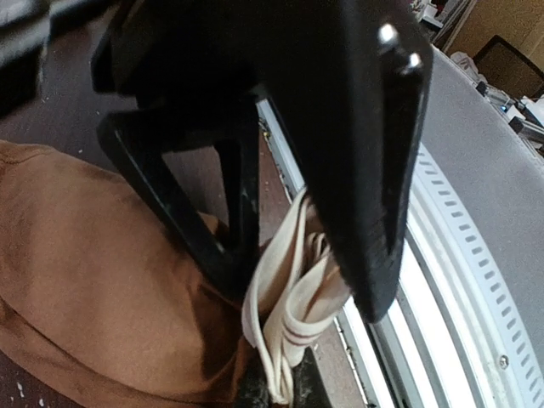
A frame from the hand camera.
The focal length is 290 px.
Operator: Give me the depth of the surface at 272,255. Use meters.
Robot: I'd say 0.081 meters.
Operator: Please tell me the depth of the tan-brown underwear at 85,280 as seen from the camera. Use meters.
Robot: The tan-brown underwear at 85,280 sits about 0.095 meters away.
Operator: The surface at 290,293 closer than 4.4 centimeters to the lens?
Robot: no
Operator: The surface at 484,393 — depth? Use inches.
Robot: Close to 4.9 inches.
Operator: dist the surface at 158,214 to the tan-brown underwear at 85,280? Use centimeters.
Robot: Around 4.8 centimeters, point to point.
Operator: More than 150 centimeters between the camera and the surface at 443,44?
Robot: yes
